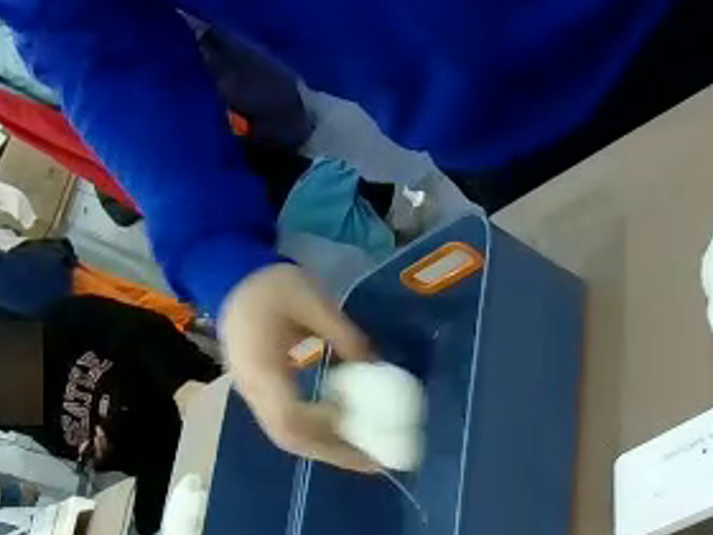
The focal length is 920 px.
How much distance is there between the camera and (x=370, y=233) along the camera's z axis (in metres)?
2.664

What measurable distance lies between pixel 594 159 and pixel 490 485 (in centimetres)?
27.7

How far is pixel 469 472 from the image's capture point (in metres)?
0.501

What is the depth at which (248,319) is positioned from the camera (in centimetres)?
54.0

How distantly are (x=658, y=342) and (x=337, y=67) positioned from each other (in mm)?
352

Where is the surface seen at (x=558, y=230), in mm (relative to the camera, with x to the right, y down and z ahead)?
(150, -28, 675)

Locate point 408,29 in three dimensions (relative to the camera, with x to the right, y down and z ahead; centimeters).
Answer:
(3.8, -18.2, 68.9)

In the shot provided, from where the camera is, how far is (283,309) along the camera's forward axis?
0.545 meters

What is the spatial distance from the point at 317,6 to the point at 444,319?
263 millimetres

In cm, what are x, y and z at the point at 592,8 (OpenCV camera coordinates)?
(17.9, -20.1, 68.1)

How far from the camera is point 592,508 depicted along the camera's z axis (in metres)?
0.536

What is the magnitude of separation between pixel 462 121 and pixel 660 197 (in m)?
0.226

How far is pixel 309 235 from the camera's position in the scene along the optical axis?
2.698 metres

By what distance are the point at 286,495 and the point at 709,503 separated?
0.553m

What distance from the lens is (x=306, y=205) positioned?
2.614 meters

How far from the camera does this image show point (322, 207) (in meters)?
2.607

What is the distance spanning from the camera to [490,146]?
81.1 centimetres
